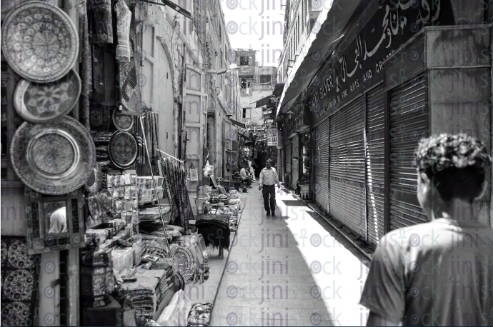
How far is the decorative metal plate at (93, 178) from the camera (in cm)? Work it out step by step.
Edges: (100, 165), (88, 191)
Real size ≈ 34.0 cm
Apparent size = sqrt((100 - 88)^2 + (191 - 165)^2) = 29 px
Focal length ≈ 390 px
Distance = focal length * real size / apparent size = 390 * 34.0 / 29 = 457.2 cm
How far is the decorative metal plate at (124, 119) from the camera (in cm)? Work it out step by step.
Edges: (120, 110), (120, 131)
Real size ≈ 27.1 cm
Apparent size = 131 - 110 = 21 px
Distance = focal length * real size / apparent size = 390 * 27.1 / 21 = 503.3 cm
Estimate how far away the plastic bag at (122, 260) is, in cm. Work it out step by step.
Edges: (120, 248), (120, 273)
Real size ≈ 28.7 cm
Apparent size = 273 - 248 = 25 px
Distance = focal length * real size / apparent size = 390 * 28.7 / 25 = 447.7 cm
